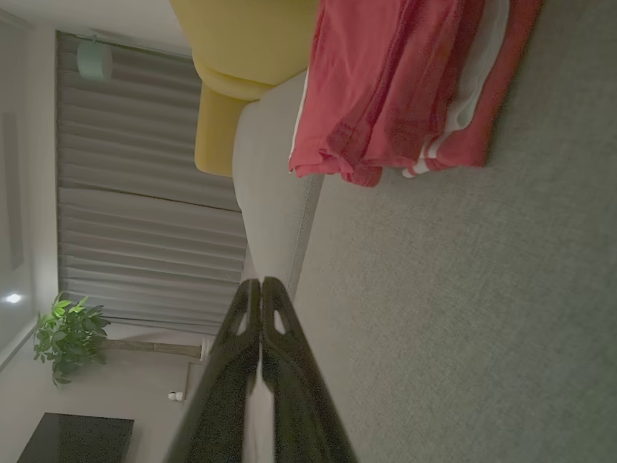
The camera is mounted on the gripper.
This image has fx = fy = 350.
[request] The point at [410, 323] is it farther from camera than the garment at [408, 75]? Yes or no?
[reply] yes
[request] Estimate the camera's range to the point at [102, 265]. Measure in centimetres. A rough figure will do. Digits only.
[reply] 370
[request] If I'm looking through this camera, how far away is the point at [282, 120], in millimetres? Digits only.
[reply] 866
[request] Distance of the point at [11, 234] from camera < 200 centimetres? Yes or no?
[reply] no
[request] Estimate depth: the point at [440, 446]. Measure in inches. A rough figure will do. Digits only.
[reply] 7
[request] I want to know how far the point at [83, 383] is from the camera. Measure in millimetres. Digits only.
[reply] 2901
